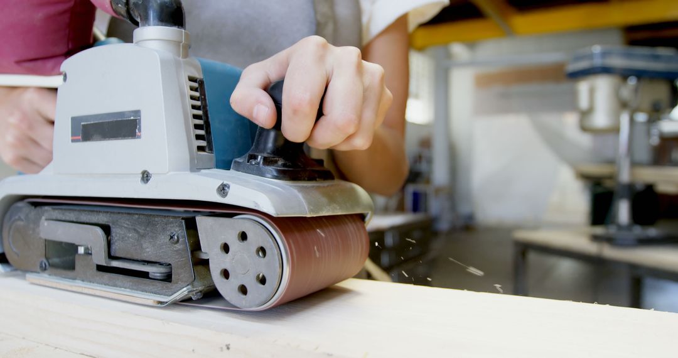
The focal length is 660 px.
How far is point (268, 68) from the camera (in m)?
0.421
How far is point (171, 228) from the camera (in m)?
0.429
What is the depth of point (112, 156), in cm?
45.2
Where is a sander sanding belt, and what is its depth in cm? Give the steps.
Pixel: (300, 238)
Opposite edges: (29, 201), (363, 260)
Apparent size = √((363 − 29)² + (260 − 201)²) = 339 px
Physical size ≈ 22.0 cm
Distance from the camera = focal length × physical size ÷ apparent size = 660 × 22.0 ÷ 339 = 42.8 cm
